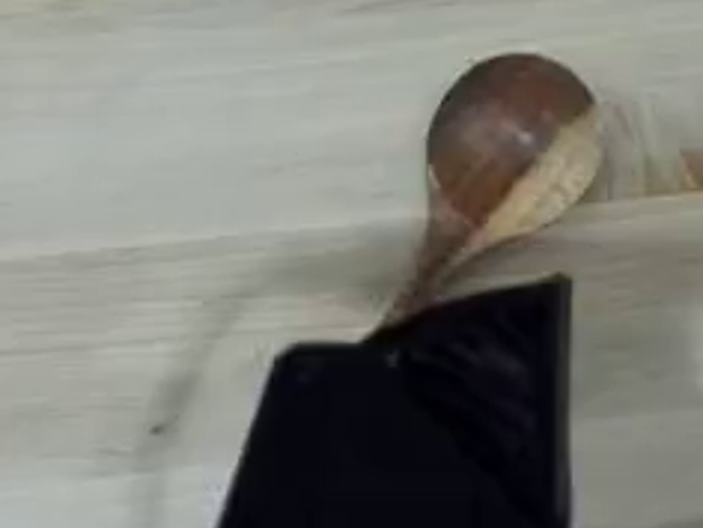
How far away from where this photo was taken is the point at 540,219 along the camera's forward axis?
44.6cm

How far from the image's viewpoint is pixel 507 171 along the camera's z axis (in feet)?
1.46

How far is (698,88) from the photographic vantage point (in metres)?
0.45

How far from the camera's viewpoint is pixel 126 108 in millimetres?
482

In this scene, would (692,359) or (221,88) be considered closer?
(692,359)

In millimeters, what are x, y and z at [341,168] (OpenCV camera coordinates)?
(-3, -41, 469)

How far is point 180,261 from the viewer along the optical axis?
0.47m

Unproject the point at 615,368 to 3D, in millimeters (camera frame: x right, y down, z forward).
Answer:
(111, 45, 450)

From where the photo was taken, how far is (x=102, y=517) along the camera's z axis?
0.47m

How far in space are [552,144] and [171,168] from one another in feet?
0.53

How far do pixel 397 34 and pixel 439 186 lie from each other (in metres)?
0.07

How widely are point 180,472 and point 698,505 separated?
21.4 centimetres

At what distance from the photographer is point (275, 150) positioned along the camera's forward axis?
47.3 centimetres

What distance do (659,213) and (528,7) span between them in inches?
4.19

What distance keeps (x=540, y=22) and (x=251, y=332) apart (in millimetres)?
180

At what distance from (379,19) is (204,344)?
0.15m

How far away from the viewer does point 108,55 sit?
484 millimetres

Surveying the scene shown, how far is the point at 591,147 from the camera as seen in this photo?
17.40 inches

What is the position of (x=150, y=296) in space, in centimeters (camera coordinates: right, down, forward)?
(-8.0, 1.3, 47.5)
